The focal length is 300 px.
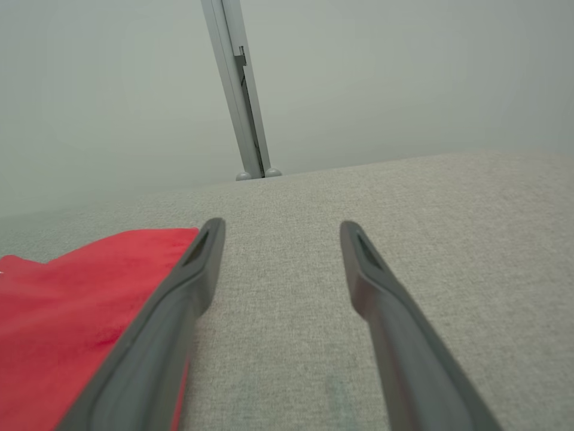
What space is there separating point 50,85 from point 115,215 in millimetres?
459

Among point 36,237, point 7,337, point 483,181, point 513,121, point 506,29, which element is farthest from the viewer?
point 513,121

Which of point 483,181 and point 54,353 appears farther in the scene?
point 483,181

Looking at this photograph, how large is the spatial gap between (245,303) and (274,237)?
0.072 meters

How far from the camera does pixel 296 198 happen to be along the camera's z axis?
12.50 inches

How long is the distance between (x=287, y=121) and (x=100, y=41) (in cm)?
39.0

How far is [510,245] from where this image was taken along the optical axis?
213mm

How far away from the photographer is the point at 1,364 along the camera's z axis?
0.149m

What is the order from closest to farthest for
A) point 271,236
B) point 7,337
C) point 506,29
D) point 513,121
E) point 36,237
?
point 7,337
point 271,236
point 36,237
point 506,29
point 513,121

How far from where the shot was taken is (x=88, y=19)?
52.3 cm

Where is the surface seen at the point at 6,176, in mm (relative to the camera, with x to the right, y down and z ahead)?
(-710, -99, 714)

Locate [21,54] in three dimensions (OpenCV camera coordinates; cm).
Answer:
(-53.3, -32.3, 55.8)

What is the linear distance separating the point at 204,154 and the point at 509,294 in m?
0.614

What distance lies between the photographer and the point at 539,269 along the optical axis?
0.192 metres

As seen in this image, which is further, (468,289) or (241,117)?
(241,117)

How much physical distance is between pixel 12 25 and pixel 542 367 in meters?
0.882

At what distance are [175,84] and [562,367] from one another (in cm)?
66.6

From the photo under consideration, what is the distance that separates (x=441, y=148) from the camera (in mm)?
626

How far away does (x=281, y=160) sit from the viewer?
0.668m

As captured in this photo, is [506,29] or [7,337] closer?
[7,337]

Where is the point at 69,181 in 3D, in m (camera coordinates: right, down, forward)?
(-0.543, -0.084, 0.716)

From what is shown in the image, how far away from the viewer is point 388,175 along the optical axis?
13.32 inches

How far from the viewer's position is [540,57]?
1.681 ft
